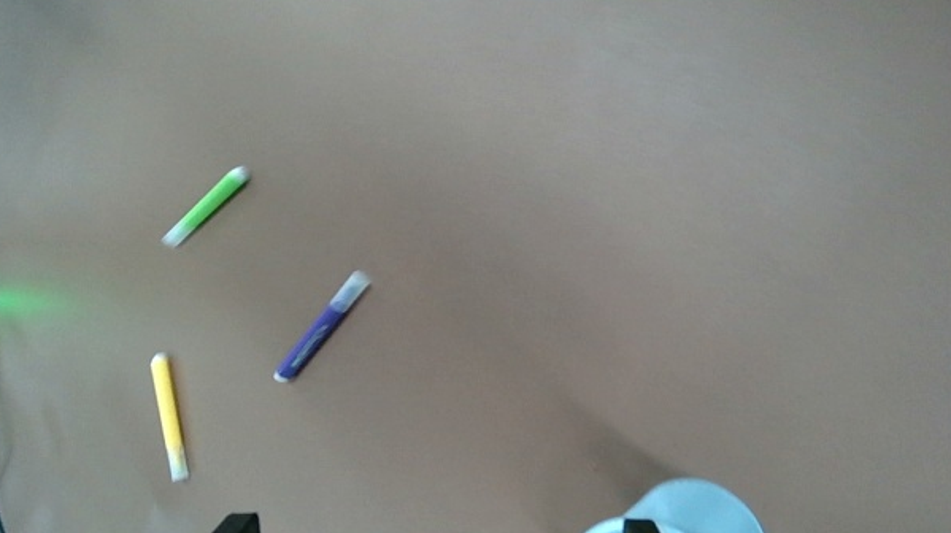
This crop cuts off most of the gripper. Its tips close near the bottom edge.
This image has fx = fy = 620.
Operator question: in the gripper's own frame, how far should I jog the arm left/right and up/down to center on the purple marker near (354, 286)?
9.5 centimeters to the left; 3.8 centimeters up
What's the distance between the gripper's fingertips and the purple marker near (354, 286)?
approx. 36.0 centimeters
